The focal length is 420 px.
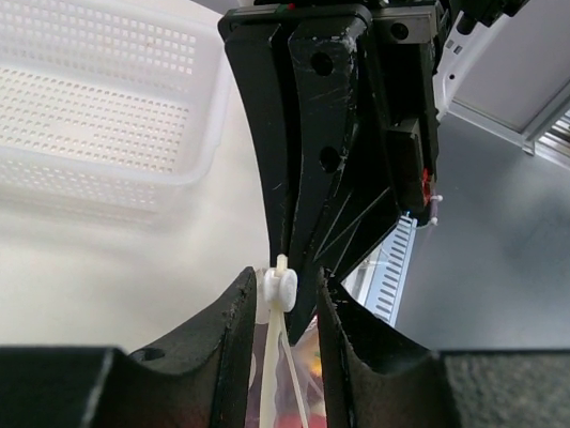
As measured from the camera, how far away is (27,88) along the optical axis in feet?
1.75

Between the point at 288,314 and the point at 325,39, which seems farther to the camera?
the point at 288,314

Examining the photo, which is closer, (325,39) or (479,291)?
(325,39)

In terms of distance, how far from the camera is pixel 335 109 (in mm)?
140

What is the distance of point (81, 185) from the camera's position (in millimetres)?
414

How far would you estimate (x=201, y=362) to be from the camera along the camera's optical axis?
0.07m

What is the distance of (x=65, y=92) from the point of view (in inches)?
21.51

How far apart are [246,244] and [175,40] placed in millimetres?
275

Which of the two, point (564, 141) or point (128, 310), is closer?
point (128, 310)

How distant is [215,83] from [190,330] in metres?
0.43

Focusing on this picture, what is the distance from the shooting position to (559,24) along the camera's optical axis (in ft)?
2.05

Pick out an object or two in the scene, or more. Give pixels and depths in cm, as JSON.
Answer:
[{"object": "white slider", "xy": [279, 287], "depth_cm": 15.8}]

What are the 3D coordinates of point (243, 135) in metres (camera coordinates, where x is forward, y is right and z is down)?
(0.581, -0.057, -0.108)

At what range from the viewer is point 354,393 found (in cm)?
6.4

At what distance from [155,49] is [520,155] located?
0.61 m

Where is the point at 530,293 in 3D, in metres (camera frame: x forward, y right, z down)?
(0.545, 0.327, 0.106)

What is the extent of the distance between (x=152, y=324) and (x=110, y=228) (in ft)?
0.39

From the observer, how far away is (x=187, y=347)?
8.1 cm
